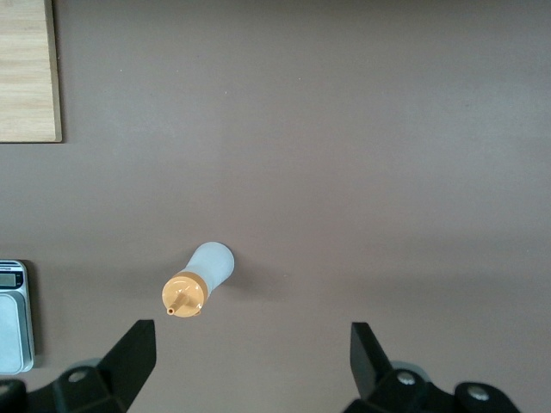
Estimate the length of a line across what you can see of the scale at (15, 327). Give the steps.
Physical size ≈ 19.6 cm
Opposite edges: (17, 261), (17, 373)
Apparent size = 373 - 261 = 112 px
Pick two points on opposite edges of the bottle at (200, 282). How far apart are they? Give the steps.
Physical size ≈ 4.7 cm
Opposite edges: (183, 269), (211, 291)
Apparent size = sqrt((211 - 183)^2 + (291 - 269)^2) = 36 px
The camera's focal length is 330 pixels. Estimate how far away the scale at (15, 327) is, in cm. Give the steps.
Distance = focal length * physical size / apparent size = 330 * 19.6 / 112 = 57.8 cm
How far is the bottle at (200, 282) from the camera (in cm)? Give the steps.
Distance = focal length * physical size / apparent size = 330 * 4.7 / 36 = 43.1 cm
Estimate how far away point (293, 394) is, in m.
0.585
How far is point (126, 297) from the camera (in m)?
0.580
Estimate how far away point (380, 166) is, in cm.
52.8
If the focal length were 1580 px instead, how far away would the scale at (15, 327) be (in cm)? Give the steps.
Distance = focal length * physical size / apparent size = 1580 * 19.6 / 112 = 276.5 cm
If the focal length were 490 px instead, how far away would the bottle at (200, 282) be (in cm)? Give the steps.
Distance = focal length * physical size / apparent size = 490 * 4.7 / 36 = 64.0 cm
